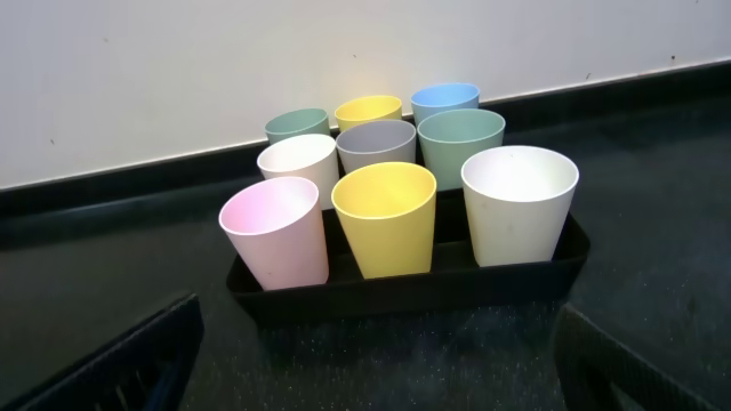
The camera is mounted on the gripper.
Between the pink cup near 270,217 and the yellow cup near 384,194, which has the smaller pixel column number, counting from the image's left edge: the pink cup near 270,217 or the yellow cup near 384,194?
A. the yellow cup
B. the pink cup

B.

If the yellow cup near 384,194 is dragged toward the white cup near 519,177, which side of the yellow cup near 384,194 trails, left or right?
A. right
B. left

B.

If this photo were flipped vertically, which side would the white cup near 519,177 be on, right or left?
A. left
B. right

B.

